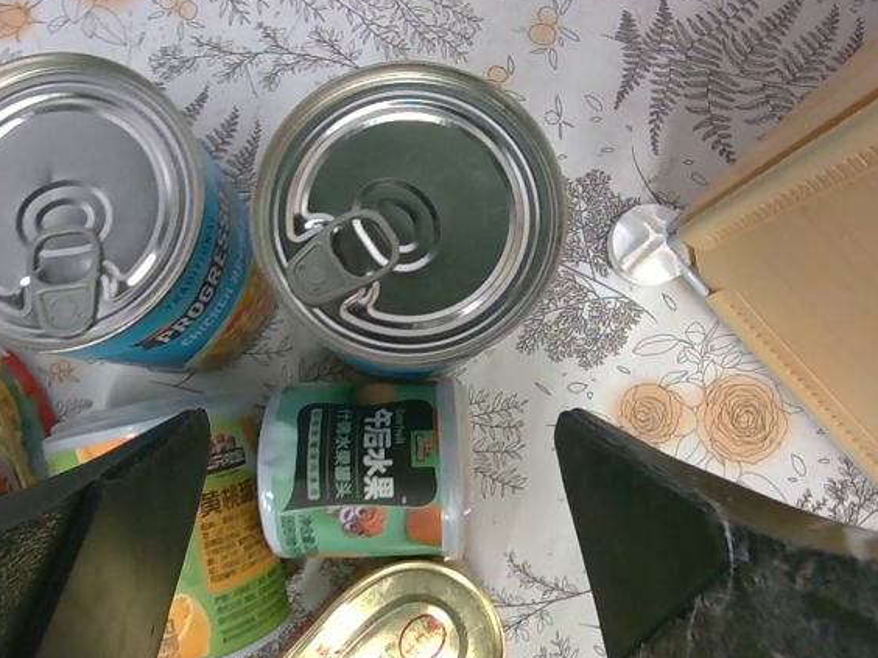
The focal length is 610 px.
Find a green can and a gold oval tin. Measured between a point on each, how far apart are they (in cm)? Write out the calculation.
Green can: pixel (361, 462), depth ≈ 20.1 cm
Gold oval tin: pixel (410, 641), depth ≈ 21.9 cm
Offset in the image plane ≈ 7.0 cm
Depth offset = 21.9 - 20.1 = 1.8 cm
Straight-line distance = √(offset in the image plane² + depth offset²) = √(7.0² + 1.8²) = 7.2 cm
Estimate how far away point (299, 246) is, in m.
0.167
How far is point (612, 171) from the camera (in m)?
0.277
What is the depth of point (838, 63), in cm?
27.9
